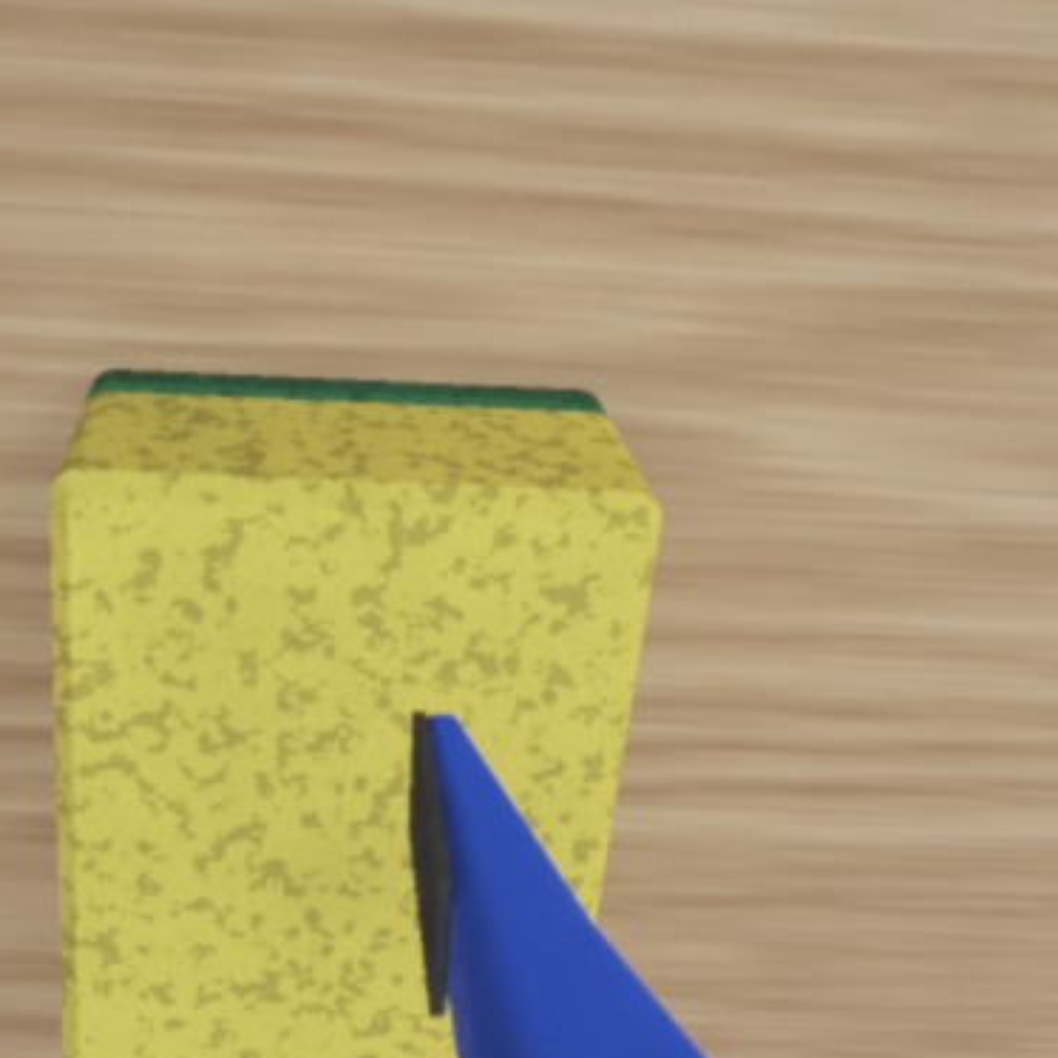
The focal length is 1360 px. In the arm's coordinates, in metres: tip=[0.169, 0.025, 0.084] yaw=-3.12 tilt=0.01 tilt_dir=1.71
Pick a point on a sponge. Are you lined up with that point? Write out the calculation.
Sponge: at (290, 696)
Going straight down, the gripper lands at: (191, 596)
Gap right in the picture ≈ 0.009 m
Gap up in the picture ≈ -0.010 m
Picture right, in the arm's axes = (cos(yaw), sin(yaw)) = (cos(-3.12), sin(-3.12)) = (-1.000, -0.022)
Picture up, in the arm's axes = (-sin(yaw), cos(yaw)) = (0.022, -1.000)
Move = gap right · picture right + gap up · picture up = 0.009 · (-1.000, -0.022) + (-0.010) · (0.022, -1.000) = (-0.009, 0.010) m
Goal = tip + move = (0.169, 0.025) + (-0.009, 0.010) = (0.160, 0.035) m
Length of the move = √((-0.009)² + 0.010²) = 0.013 m
Lined up (within 0.02 m)? 0.013 < 0.02, so yes
